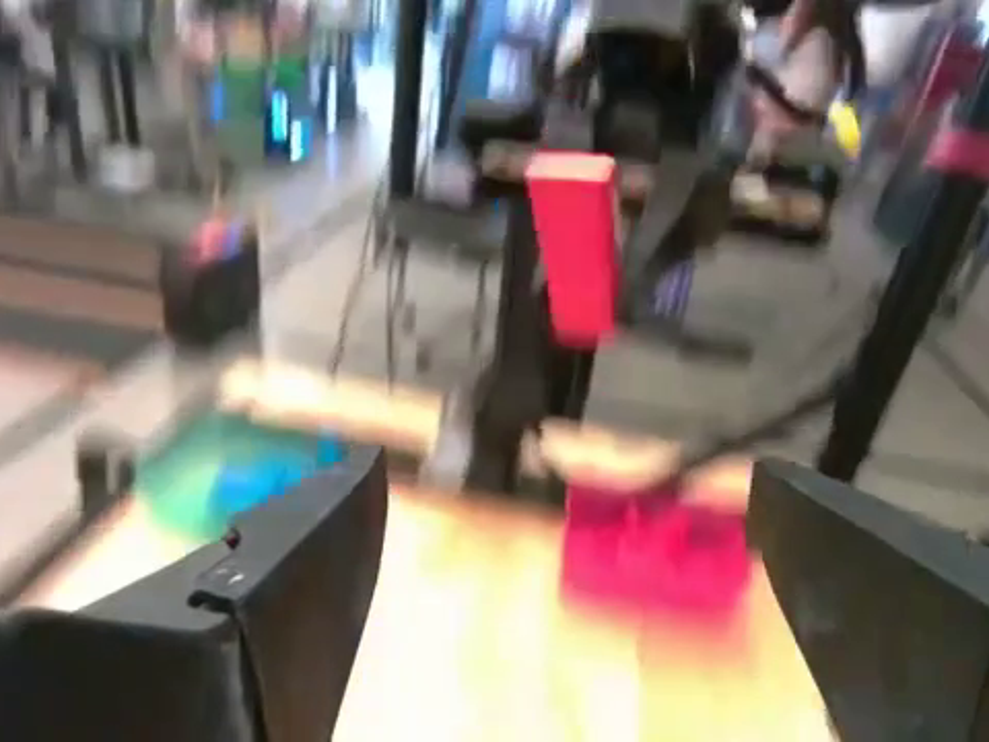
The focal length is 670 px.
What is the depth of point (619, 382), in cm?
277.1
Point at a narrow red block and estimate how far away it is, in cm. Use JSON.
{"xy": [654, 549], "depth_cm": 70.2}
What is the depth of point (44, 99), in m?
3.920
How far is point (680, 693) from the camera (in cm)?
59.4
